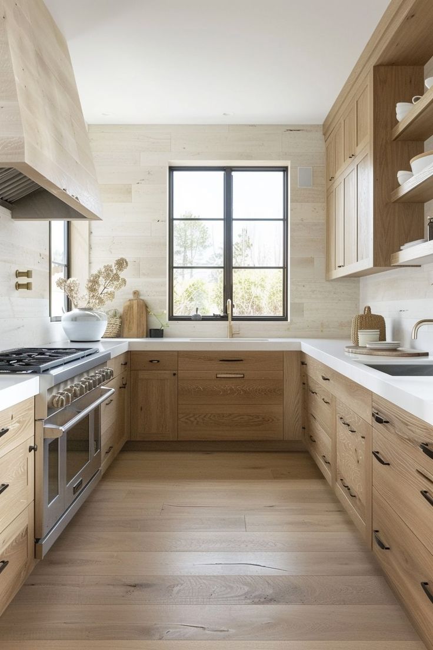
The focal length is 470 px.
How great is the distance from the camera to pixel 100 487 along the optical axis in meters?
2.99

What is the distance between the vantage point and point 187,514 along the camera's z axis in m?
2.60

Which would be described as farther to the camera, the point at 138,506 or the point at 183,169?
the point at 183,169

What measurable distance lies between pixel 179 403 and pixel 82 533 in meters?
1.46

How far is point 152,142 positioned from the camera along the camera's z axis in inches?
168

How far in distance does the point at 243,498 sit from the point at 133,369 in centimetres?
141

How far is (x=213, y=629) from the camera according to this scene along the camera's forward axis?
1.66m

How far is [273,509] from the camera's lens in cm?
265

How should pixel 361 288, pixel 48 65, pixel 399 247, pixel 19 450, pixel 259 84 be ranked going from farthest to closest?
pixel 361 288, pixel 259 84, pixel 399 247, pixel 48 65, pixel 19 450

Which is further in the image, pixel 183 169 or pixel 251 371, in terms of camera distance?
pixel 183 169

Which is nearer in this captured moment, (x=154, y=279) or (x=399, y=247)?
(x=399, y=247)

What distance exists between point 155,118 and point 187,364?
2.19m

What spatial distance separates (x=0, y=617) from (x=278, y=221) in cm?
369

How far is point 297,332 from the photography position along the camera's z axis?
4.33 metres

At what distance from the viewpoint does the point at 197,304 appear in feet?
14.6

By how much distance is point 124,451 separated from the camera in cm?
379

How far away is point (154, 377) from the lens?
12.2 feet

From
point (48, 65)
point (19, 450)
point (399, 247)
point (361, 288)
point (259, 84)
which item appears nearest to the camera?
point (19, 450)

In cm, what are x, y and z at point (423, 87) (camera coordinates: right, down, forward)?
(130, -149, 295)

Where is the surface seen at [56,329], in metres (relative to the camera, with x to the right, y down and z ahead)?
(-1.23, 0.03, 3.62)

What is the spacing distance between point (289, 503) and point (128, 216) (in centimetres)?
283

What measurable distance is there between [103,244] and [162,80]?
1490 millimetres

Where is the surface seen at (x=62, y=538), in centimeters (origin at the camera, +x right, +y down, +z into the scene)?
(-76, 106, 233)
